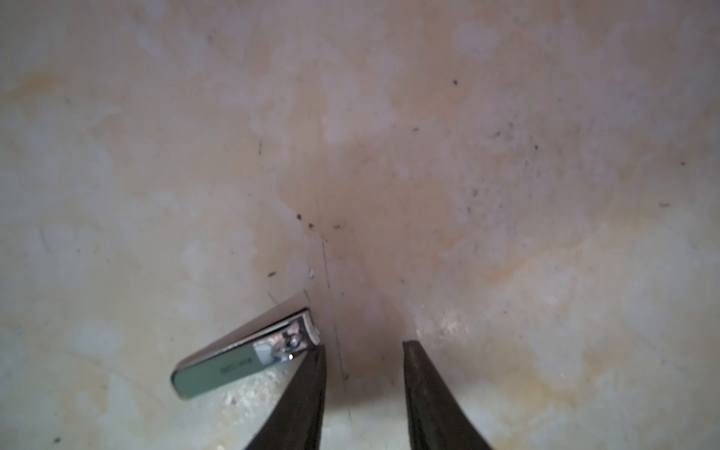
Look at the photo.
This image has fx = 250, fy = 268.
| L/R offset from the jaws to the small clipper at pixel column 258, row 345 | Left by 40 millimeters |
